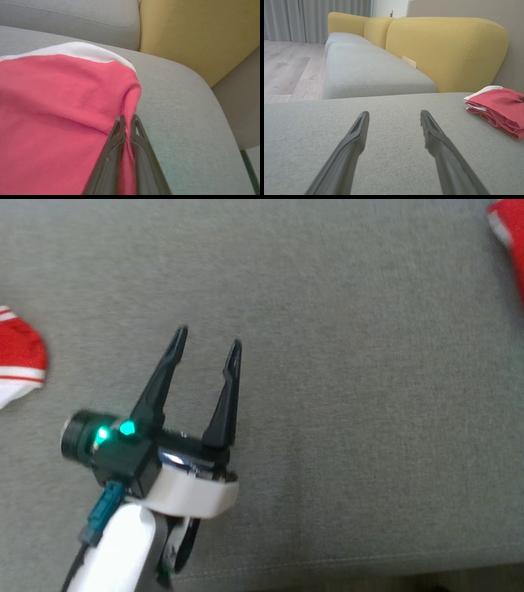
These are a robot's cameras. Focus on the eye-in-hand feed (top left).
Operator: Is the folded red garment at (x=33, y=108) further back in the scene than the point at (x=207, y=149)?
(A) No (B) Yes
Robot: (A) No
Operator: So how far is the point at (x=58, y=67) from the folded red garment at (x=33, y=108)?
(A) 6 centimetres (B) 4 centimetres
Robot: (A) 6 centimetres
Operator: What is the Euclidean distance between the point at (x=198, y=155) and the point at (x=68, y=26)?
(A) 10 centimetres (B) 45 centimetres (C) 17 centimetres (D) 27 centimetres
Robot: (B) 45 centimetres
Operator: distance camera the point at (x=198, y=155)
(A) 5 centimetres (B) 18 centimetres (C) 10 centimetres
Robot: (B) 18 centimetres
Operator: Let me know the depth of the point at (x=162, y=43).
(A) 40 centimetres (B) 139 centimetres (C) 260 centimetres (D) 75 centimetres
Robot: (A) 40 centimetres
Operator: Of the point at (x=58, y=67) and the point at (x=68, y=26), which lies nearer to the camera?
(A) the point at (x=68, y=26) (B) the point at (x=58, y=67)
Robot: (B) the point at (x=58, y=67)
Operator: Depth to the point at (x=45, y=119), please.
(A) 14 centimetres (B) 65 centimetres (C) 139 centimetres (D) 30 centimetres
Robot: (A) 14 centimetres
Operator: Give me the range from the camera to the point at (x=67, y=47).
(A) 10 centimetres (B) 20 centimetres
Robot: (B) 20 centimetres
